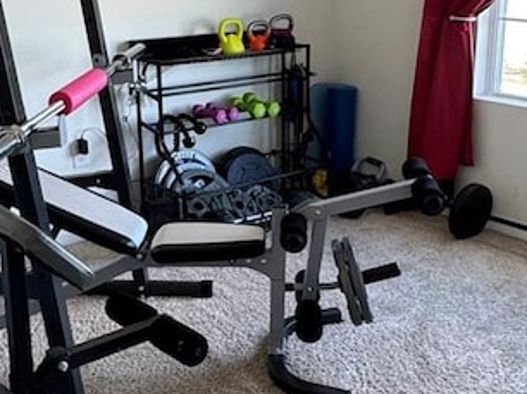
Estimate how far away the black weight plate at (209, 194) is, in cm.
385.2
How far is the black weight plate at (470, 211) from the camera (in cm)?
386.1
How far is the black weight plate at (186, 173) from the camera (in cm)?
380.9
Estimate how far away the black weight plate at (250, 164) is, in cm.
410.5
